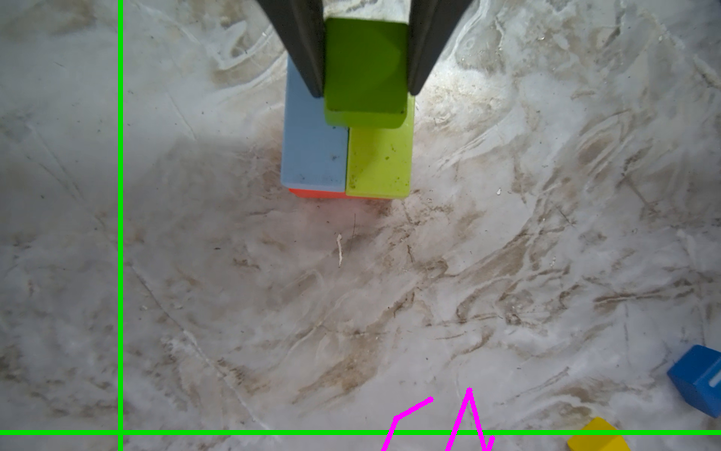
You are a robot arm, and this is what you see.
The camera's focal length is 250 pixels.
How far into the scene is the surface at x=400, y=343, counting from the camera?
~6.5 inches.
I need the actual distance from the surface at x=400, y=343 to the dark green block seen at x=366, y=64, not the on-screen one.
~5.8 inches.
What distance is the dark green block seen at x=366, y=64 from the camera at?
~3.4 inches.
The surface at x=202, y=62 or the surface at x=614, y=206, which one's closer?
The surface at x=202, y=62.
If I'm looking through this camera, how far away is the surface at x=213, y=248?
~6.0 inches.
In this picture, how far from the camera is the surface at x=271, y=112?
~6.1 inches.
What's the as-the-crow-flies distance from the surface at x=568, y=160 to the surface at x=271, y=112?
~7.8 inches.
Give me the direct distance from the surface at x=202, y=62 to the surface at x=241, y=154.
~2.2 inches.
